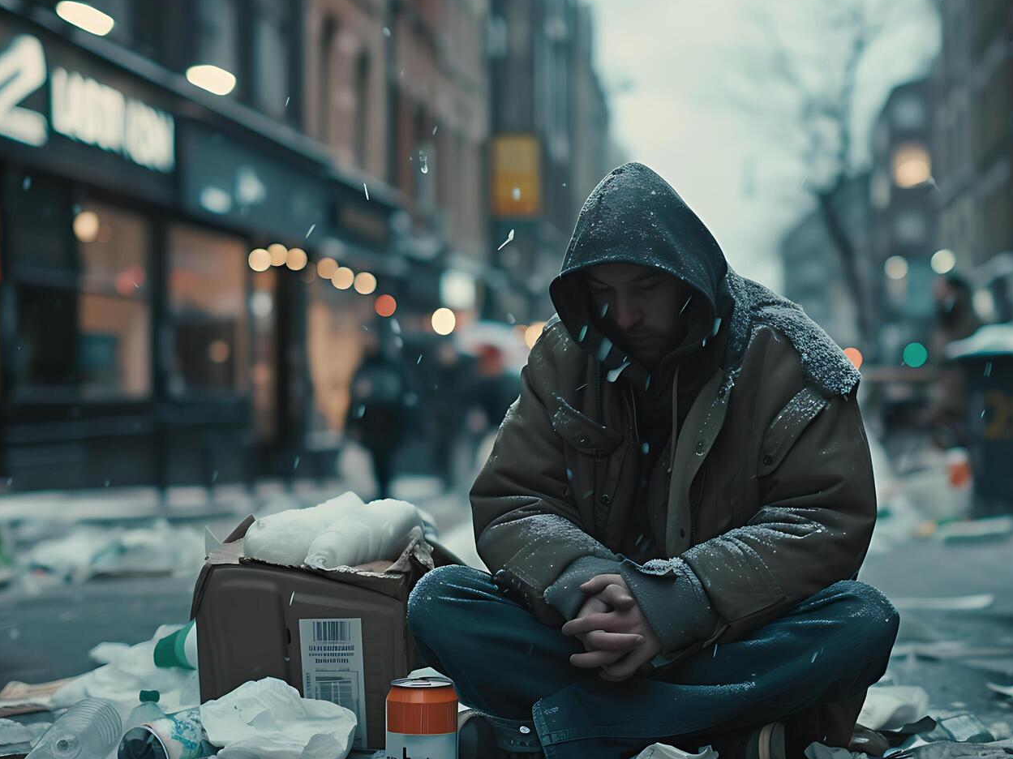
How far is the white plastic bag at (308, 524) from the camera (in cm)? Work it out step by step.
Edges: (243, 541), (364, 505)
Actual size ≈ 37.4 cm
Size in the image = √((364 − 243)² + (541 − 505)²) = 126 px
Focal length ≈ 1290 px
Depth = focal length × actual size ÷ size in the image = 1290 × 37.4 ÷ 126 = 382.9 cm
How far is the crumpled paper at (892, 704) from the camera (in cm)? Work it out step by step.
Edges: (861, 710), (928, 705)
Actual size ≈ 20.8 cm
Size in the image = √((928 − 861)² + (710 − 705)²) = 67 px
Depth = focal length × actual size ÷ size in the image = 1290 × 20.8 ÷ 67 = 400.5 cm
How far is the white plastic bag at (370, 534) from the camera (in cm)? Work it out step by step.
Edges: (311, 543), (422, 526)
Actual size ≈ 34.6 cm
Size in the image = √((422 − 311)² + (543 − 526)²) = 112 px
Depth = focal length × actual size ÷ size in the image = 1290 × 34.6 ÷ 112 = 398.5 cm
